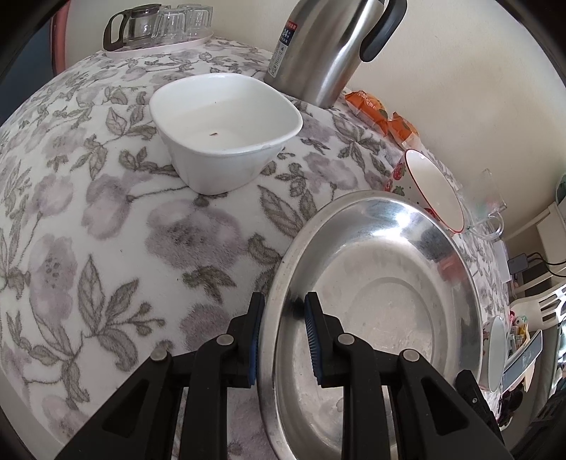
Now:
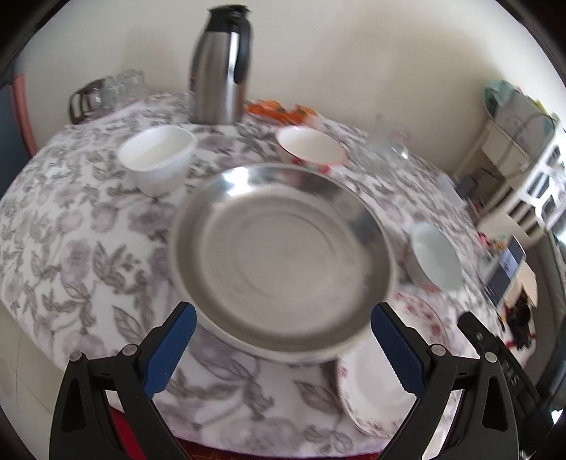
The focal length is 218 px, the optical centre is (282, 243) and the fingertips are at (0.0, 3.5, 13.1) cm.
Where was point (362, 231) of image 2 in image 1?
[468, 330]
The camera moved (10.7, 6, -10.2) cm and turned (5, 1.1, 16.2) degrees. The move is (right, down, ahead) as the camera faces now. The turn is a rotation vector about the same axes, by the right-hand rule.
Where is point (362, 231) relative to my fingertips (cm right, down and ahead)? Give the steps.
Match in image 1: (468, 330)
Lens distortion: too large to triangulate
Depth: about 25.5 cm
Right of the camera: about 9.9 cm
Down from the camera: about -1.5 cm
Offset = (right, down, depth) - fingertips = (9.9, -1.5, 25.5) - (0.0, 3.5, 13.1) = (9.9, -5.0, 12.4) cm
Is that point where the fingertips would close? no
